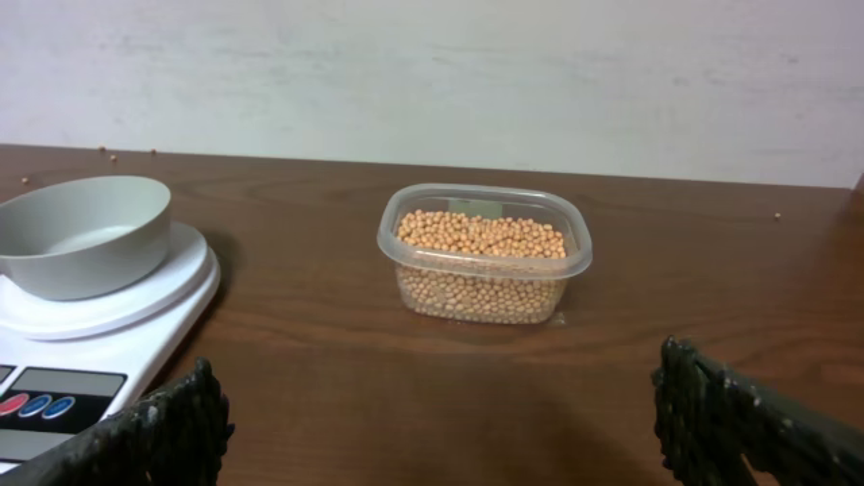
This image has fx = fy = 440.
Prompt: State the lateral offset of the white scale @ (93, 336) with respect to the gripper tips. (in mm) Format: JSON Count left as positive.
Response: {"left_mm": 224}

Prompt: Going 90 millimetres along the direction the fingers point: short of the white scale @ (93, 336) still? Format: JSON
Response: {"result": true}

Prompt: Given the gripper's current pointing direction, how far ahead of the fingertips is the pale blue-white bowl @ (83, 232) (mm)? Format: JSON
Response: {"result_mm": 251}

